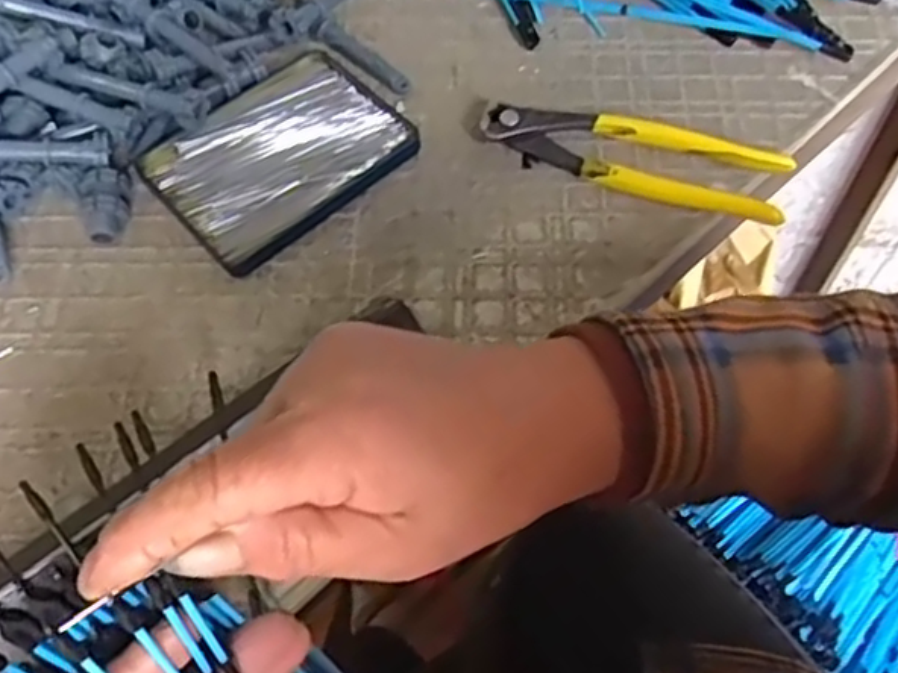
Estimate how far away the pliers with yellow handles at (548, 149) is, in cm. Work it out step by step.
Edge pixels: (478, 131), (776, 207)
True span ≈ 16.7 cm
Span in the image = √((776 − 478)² + (207 − 131)²) = 308 px
Focal length ≈ 890 px
Depth = focal length × true span ÷ span in the image = 890 × 16.7 ÷ 308 = 48.3 cm
